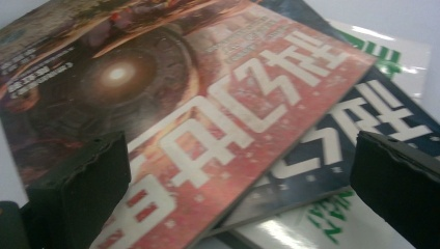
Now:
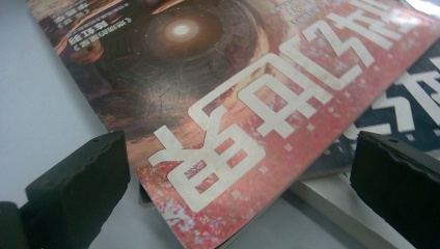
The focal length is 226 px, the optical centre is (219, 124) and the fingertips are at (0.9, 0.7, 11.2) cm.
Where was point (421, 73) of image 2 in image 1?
[350, 101]
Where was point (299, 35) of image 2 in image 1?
[230, 75]
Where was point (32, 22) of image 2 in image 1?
out of view
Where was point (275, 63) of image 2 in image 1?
[201, 107]
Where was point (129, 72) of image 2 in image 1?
[58, 120]
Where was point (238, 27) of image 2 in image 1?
[172, 69]
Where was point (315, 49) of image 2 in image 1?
[244, 89]
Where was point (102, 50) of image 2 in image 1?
[37, 97]
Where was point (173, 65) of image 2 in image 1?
[103, 112]
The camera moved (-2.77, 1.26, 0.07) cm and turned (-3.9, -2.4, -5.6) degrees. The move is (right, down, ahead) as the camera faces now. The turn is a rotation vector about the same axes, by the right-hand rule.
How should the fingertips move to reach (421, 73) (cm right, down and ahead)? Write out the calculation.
In image 1: (350, 101)
Lens distortion: small
With the camera's turn undone = (350, 101) rotated by (3.9, 2.4, 5.6) degrees = (366, 98)
Shift in x = 366 - 421 = -55 px
Pixels from centre = 366 - 219 = 147 px
Depth = (focal length * move right - pixels from centre * move ahead) / shift = (226 * (-2.77) - 147 * 0.07) / (-55) = (-626.02 - 10.29) / (-55) = -636.31 / (-55) = 11.6 cm
Right of the camera = (x - centre x) * depth / focal length = (421 - 219) * 11.6 / 226 = 10.4 cm
Down from the camera = (y - centre y) * depth / focal length = (73 - 124) * 11.6 / 226 = -2.6 cm
Offset = (right, down, depth) - fingertips = (10.4, -2.6, 11.6) - (0.9, 0.7, 11.2) = (9.5, -3.3, 0.4) cm
Is that point where the fingertips would close? no
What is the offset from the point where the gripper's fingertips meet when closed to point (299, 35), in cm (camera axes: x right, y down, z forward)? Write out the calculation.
In image 1: (230, 75)
Lens distortion: small
With the camera's turn undone = (230, 75) rotated by (3.9, 2.4, 5.6) degrees = (245, 60)
Shift in x = 245 - 299 = -54 px
Pixels from centre = 245 - 219 = 26 px
Depth = (focal length * move right - pixels from centre * move ahead) / shift = (226 * (-2.77) - 26 * 0.07) / (-54) = (-626.02 - 1.82) / (-54) = -627.84 / (-54) = 11.6 cm
Right of the camera = (x - centre x) * depth / focal length = (299 - 219) * 11.6 / 226 = 4.1 cm
Down from the camera = (y - centre y) * depth / focal length = (35 - 124) * 11.6 / 226 = -4.6 cm
Offset = (right, down, depth) - fingertips = (4.1, -4.6, 11.6) - (0.9, 0.7, 11.2) = (3.2, -5.3, 0.4) cm
Is that point where the fingertips would close? no
